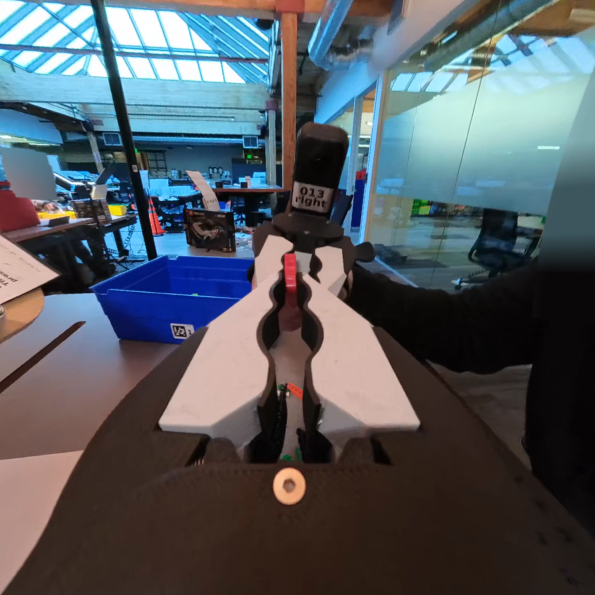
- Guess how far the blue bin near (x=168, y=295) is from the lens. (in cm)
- The distance between the lens and the blue bin near (x=168, y=295) is 39.8 cm.
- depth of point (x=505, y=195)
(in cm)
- Along the camera's viewing axis, point (x=505, y=195) is 217.0 cm out.
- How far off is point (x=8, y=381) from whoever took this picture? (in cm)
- The distance between the lens and point (x=8, y=381) is 36.2 cm.
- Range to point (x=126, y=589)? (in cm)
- Measured from the camera, point (x=126, y=589) is 3.6 cm away.
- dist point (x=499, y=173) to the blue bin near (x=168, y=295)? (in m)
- The blue bin near (x=168, y=295) lies at a distance from point (x=499, y=173) of about 2.753 m.
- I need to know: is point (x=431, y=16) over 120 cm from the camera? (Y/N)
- Y
